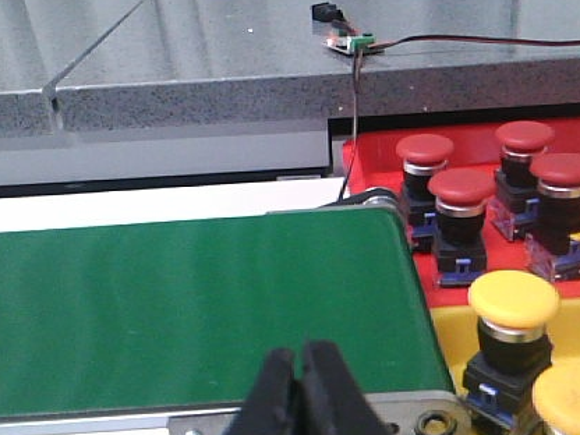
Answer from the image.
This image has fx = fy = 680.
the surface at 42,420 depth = 26.4 cm
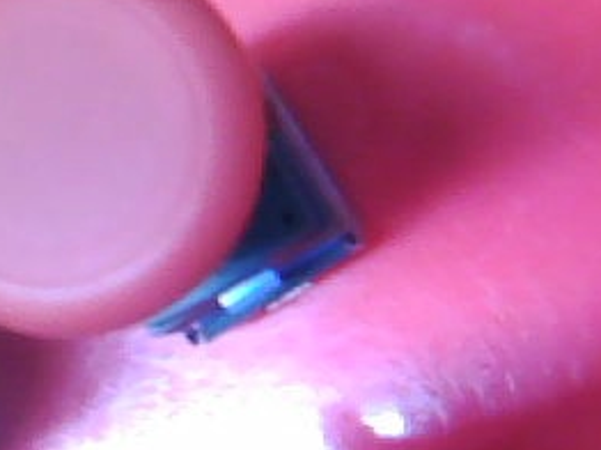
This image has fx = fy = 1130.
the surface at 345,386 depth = 17.9 cm
